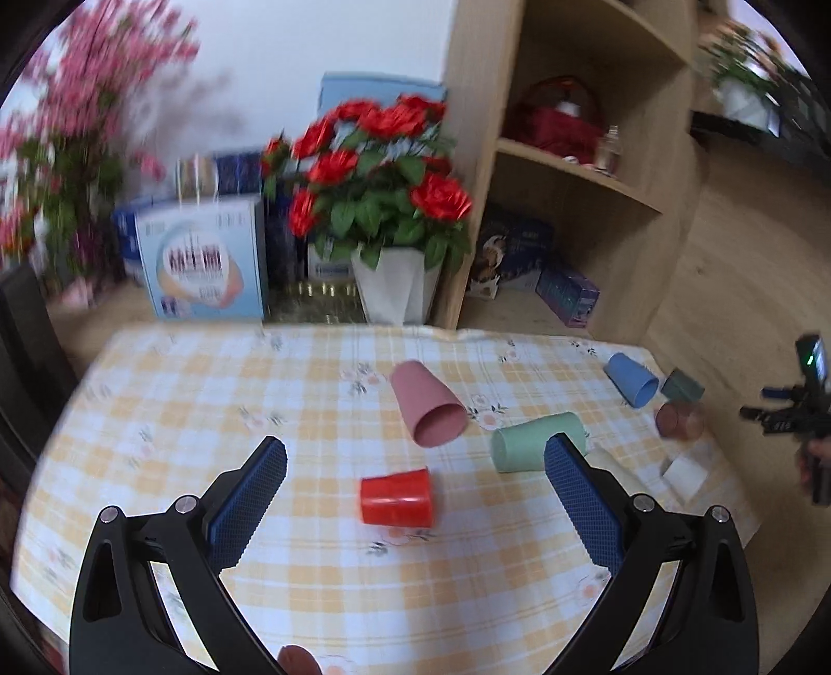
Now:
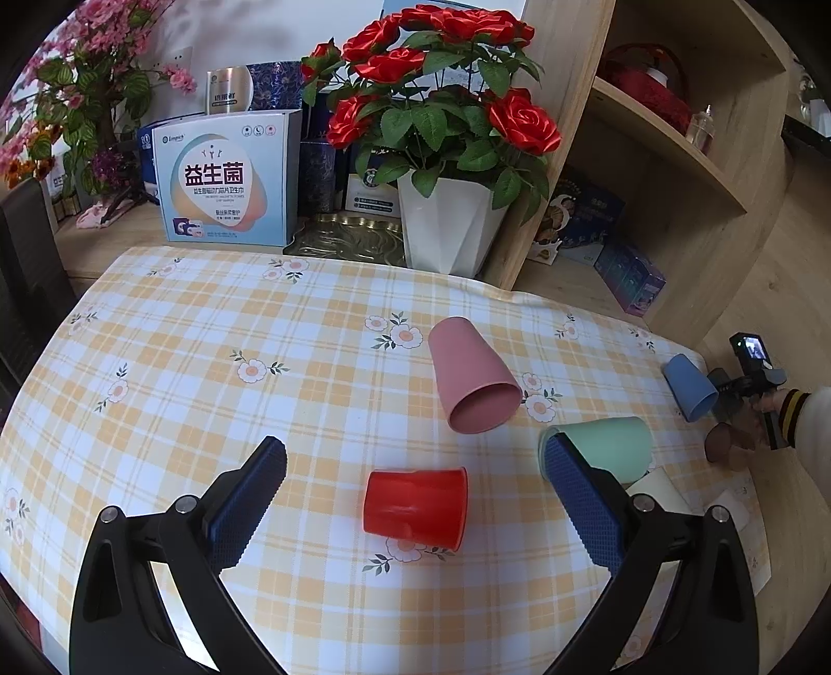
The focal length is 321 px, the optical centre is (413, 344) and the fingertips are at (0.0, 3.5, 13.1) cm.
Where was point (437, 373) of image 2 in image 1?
[400, 405]
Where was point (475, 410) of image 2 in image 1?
[433, 428]
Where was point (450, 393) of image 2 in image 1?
[411, 418]
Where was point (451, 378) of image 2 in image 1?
[411, 406]
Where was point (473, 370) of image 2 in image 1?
[427, 398]
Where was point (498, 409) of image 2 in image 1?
[451, 425]
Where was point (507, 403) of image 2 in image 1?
[458, 419]
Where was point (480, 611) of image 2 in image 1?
[465, 577]
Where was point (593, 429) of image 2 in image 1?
[530, 427]
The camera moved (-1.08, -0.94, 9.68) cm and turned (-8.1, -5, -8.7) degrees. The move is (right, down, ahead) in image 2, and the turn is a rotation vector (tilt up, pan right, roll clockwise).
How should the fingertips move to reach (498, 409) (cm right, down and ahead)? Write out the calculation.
In image 1: (451, 425)
Lens distortion: small
With the camera's turn undone = (451, 425) rotated by (8.1, 5, 8.7) degrees = (469, 386)
Parallax in x = 469 - 498 = -29 px
Pixels from centre = 469 - 413 = 56 px
Depth = (focal length * move right - pixels from centre * move ahead) / parallax = (321 * (-1.08) - 56 * 9.68) / (-29) = (-346.68 - 542.08) / (-29) = -888.76 / (-29) = 30.6 cm
Right of the camera ≈ 8.5 cm
Down from the camera ≈ 6.4 cm
Offset = (right, down, depth) - fingertips = (8.5, 6.4, 30.6) - (0.0, 3.5, 13.1) = (8.5, 2.9, 17.5) cm
Between the fingers? no
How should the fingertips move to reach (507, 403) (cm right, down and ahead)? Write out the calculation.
In image 1: (458, 419)
Lens distortion: too large to triangulate
Depth ≈ 29.3 cm
Right of the camera ≈ 9.0 cm
Down from the camera ≈ 5.6 cm
Offset = (right, down, depth) - fingertips = (9.0, 5.6, 29.3) - (0.0, 3.5, 13.1) = (9.0, 2.1, 16.2) cm
Between the fingers? no
